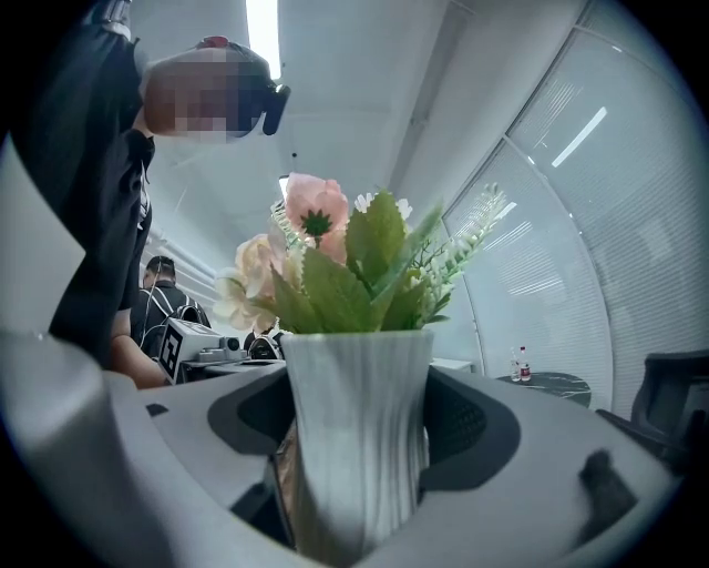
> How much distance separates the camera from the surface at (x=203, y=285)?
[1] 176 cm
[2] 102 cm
1
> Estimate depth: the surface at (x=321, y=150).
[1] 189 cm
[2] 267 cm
1
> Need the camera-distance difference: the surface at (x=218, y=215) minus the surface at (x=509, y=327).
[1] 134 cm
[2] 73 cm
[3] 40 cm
1
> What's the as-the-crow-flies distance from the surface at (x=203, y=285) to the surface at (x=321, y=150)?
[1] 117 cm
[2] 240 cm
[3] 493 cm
2
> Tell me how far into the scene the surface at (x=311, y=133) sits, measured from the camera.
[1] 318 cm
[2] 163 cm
2
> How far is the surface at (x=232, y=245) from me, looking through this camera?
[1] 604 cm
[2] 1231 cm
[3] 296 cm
3
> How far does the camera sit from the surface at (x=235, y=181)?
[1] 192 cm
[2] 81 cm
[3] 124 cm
1
